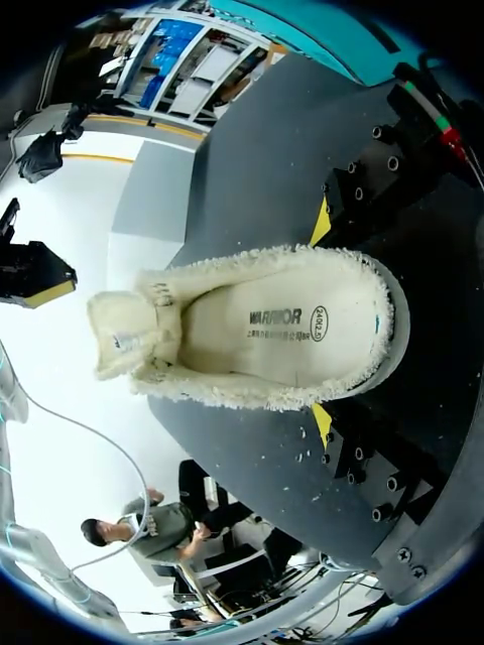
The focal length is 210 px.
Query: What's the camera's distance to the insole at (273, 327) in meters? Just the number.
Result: 0.128
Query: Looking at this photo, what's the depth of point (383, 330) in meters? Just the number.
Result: 0.064
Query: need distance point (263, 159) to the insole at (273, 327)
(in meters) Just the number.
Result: 0.189
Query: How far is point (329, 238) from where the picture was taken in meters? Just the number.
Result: 0.084
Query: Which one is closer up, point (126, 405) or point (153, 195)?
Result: point (153, 195)
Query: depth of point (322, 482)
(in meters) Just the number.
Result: 0.107
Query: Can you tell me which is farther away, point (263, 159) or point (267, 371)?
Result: point (263, 159)
